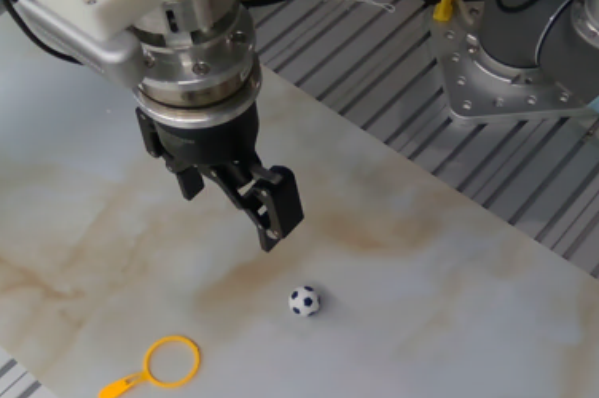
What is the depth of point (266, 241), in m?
0.616
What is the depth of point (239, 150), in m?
0.533
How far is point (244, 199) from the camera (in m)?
0.574
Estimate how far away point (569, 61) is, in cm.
89.1
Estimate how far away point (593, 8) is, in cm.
81.4
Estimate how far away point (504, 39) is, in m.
0.961
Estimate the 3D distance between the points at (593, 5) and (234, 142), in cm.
49.3
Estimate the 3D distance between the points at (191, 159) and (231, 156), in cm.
2.8
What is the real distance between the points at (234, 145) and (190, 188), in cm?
13.9
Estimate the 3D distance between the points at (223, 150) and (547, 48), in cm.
54.0
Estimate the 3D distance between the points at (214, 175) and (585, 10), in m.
0.508
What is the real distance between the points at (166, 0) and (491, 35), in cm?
64.7
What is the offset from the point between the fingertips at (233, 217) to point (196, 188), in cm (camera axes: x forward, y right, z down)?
1.0, -3.5, -2.7
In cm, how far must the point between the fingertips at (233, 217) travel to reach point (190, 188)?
4.6
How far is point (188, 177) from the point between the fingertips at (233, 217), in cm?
5.1
